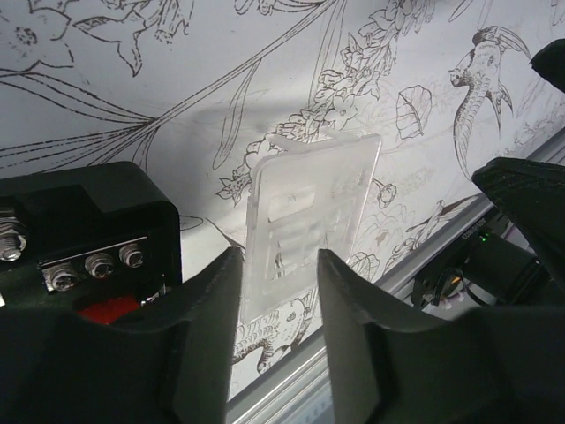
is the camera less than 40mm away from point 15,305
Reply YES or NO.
NO
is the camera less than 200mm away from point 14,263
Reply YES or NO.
YES
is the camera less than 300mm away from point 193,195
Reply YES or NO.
YES
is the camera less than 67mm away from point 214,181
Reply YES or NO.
NO
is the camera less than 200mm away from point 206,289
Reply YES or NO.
YES
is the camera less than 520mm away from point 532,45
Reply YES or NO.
YES
